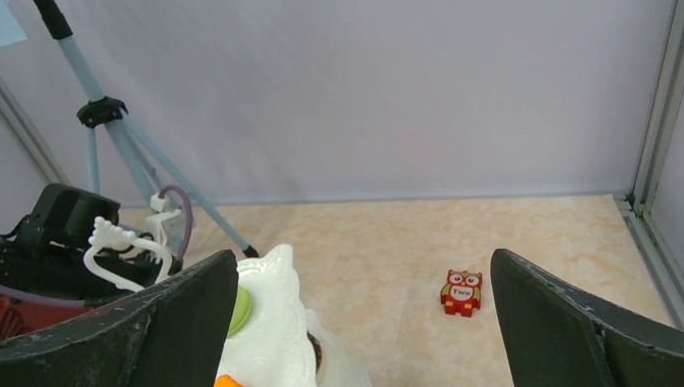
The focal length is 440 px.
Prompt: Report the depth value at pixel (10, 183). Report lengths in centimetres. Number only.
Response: 94.2

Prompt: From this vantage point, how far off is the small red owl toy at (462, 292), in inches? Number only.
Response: 23.0

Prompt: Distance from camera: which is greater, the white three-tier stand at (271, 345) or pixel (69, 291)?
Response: pixel (69, 291)

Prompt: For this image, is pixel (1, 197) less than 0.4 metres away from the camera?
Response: Nope.

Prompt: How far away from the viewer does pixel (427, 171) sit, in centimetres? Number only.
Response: 81.0

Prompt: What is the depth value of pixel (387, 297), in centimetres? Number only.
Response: 63.1

